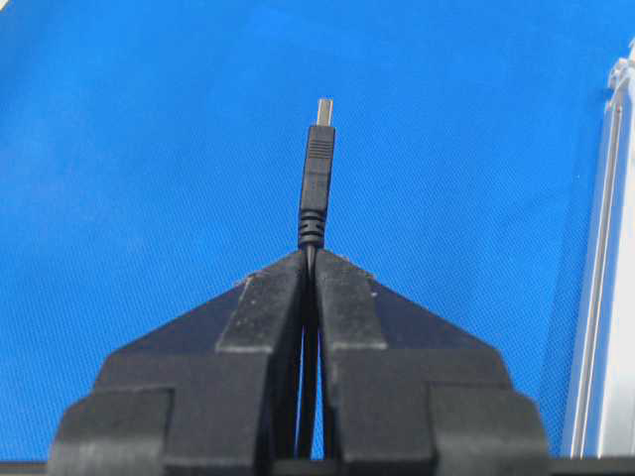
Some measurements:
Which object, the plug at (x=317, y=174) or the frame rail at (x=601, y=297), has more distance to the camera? The frame rail
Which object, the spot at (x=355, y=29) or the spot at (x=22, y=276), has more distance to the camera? The spot at (x=355, y=29)
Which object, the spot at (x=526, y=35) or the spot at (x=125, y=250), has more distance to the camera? The spot at (x=526, y=35)
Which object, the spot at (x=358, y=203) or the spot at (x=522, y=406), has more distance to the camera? The spot at (x=358, y=203)
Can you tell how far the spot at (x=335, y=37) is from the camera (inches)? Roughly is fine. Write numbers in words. Twelve inches
